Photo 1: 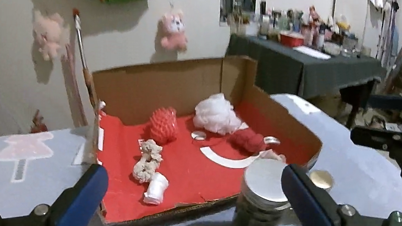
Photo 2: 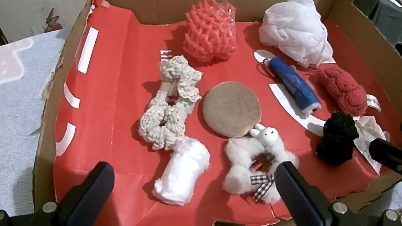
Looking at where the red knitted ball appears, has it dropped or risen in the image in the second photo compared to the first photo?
Risen
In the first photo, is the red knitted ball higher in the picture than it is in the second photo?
No
